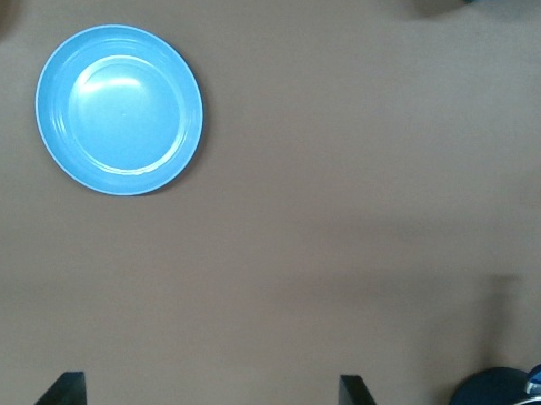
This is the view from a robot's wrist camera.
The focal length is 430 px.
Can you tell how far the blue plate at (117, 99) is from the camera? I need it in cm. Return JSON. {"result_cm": 52.6}
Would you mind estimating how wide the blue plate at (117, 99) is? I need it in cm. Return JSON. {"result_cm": 19.9}
